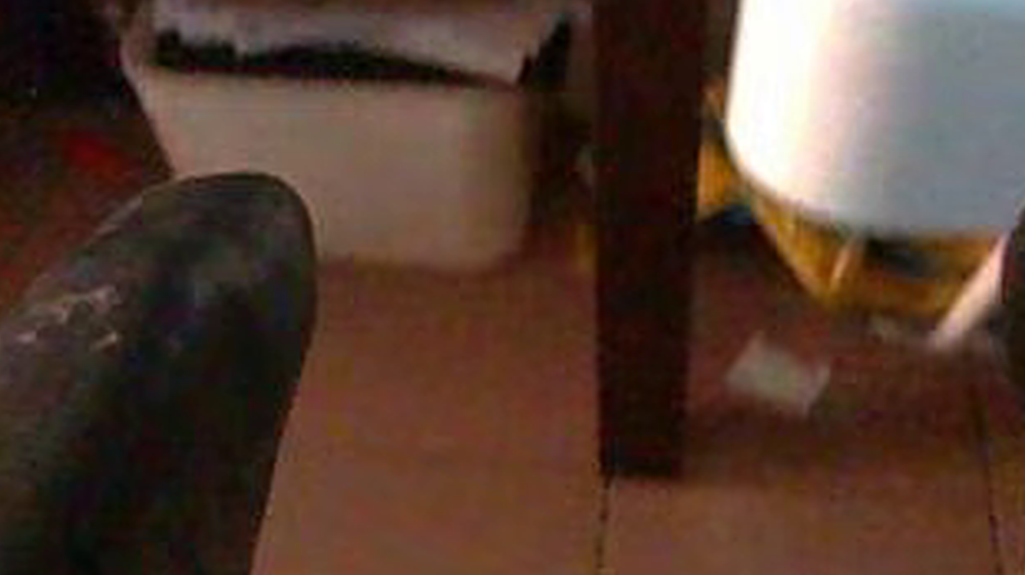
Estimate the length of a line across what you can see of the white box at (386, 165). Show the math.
Actual size: about 29.1 cm
Edge pixels: (154, 124), (528, 191)
Size in the image = sqrt((528 - 154)^2 + (191 - 124)^2) = 380 px
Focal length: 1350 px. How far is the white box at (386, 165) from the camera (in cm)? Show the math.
Depth = focal length * actual size / size in the image = 1350 * 29.1 / 380 = 103.4 cm
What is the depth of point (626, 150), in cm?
77.4
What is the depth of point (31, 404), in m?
0.066
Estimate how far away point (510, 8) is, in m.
0.958
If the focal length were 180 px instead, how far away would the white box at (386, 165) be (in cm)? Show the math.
Depth = focal length * actual size / size in the image = 180 * 29.1 / 380 = 13.8 cm
